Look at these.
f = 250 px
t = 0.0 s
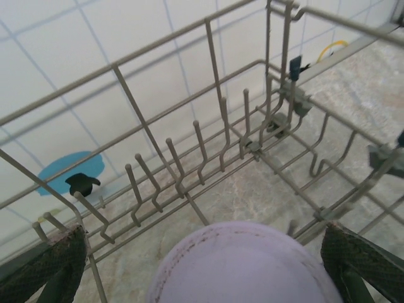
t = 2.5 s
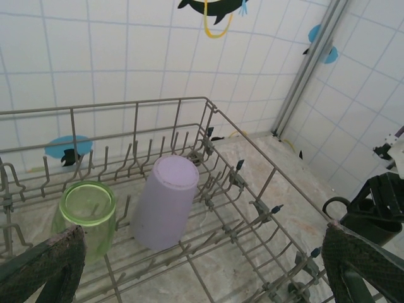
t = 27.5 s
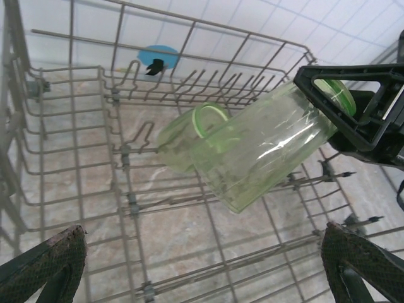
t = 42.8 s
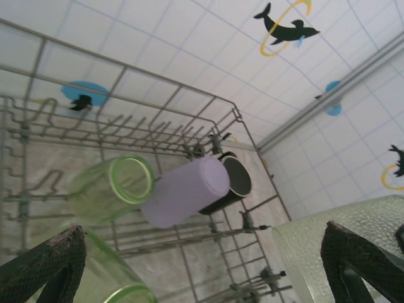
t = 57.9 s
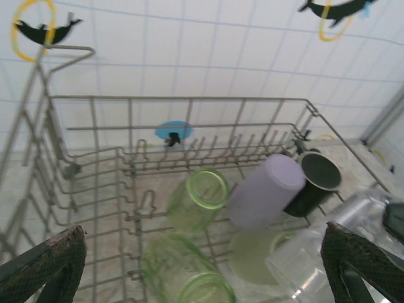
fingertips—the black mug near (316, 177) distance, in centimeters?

35.4 cm

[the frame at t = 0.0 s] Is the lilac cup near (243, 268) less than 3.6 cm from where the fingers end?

yes

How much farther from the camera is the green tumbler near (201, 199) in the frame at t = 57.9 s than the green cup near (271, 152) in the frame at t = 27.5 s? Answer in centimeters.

13.7 cm

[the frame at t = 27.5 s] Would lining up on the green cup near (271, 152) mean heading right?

yes

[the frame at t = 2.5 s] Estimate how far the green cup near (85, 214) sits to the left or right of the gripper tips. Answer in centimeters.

left by 13.9 cm

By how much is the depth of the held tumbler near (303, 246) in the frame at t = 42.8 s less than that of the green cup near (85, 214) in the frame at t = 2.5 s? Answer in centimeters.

10.0 cm

